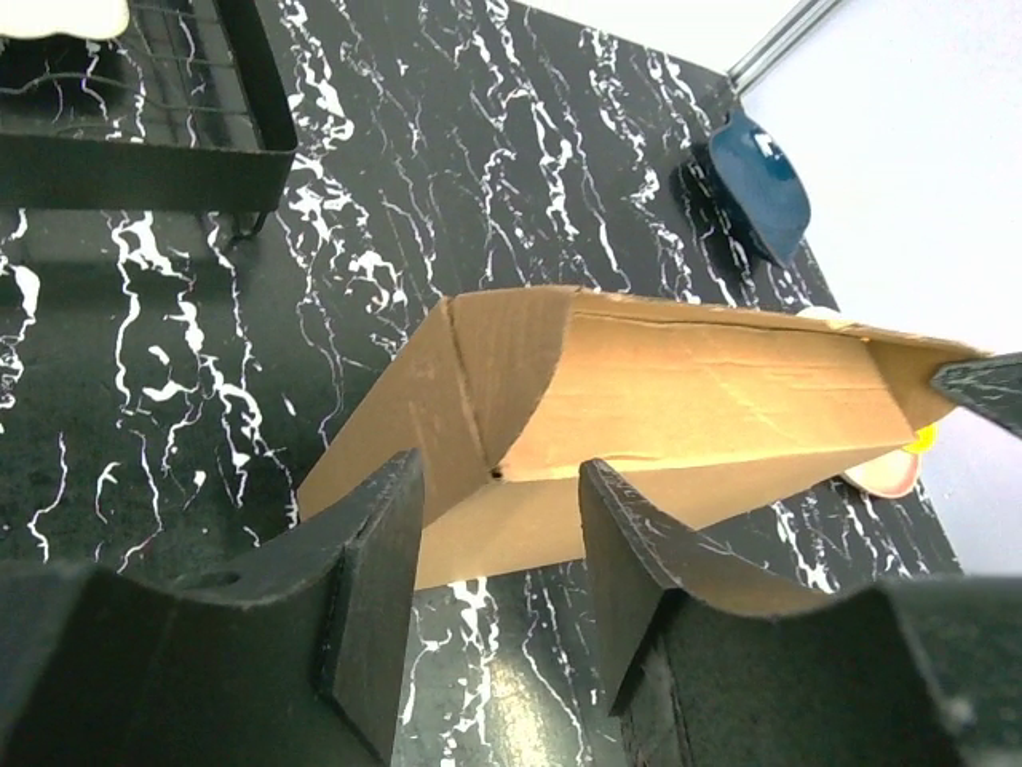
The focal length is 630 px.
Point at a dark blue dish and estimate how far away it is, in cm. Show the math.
Pixel: (764, 198)
Edges: (715, 133), (801, 239)
Span in the image = sqrt((801 - 715)^2 + (239 - 133)^2) = 136 px
Real span ≈ 14.9 cm
Distance = focal length * real span / span in the image = 630 * 14.9 / 136 = 69.0 cm
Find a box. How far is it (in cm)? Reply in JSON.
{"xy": [722, 408], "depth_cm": 23.1}
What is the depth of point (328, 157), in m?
0.42
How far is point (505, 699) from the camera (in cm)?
34.0
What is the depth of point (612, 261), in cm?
53.8
